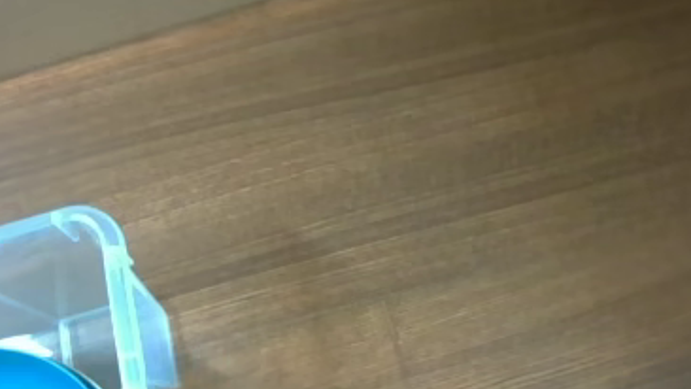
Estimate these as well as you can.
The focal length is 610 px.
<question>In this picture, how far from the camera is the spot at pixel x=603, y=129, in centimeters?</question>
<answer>48.2</answer>
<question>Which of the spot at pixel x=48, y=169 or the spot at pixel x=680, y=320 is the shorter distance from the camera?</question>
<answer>spot at pixel x=680, y=320</answer>
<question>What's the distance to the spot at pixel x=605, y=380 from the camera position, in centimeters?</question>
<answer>40.8</answer>
